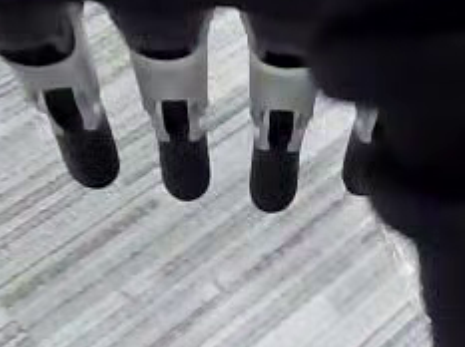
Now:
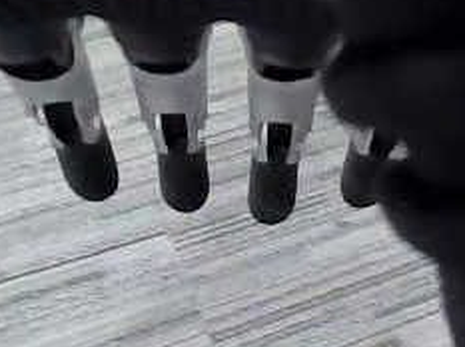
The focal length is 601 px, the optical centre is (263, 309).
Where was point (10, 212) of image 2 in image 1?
out of view
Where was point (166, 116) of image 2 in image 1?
on the gripper
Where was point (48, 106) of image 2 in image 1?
on the gripper
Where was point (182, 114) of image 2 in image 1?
on the gripper
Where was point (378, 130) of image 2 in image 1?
on the gripper
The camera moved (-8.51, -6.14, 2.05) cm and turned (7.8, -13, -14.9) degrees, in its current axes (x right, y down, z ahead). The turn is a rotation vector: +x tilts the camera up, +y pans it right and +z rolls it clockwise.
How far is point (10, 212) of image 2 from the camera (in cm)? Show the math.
In image 1: out of view, so can't triangulate
Depth ≈ 61.1 cm
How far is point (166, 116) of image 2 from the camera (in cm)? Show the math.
In image 1: it moves with the camera, so can't triangulate
Depth ≈ 15.9 cm
